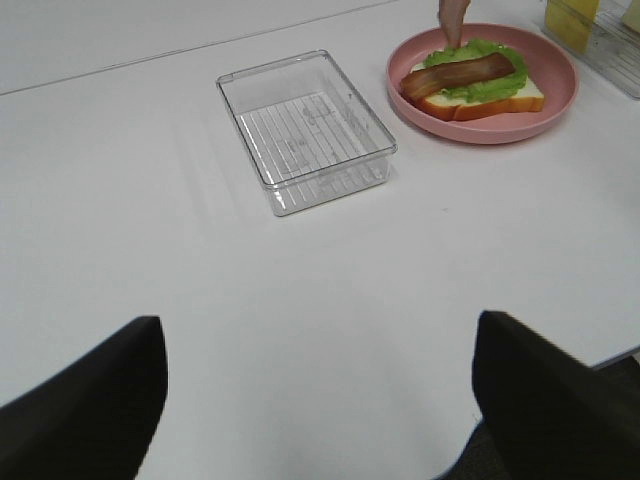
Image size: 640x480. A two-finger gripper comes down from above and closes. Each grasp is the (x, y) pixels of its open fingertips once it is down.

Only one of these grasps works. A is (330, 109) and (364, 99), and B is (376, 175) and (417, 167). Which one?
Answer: A

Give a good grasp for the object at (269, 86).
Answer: [[233, 158], [258, 150]]

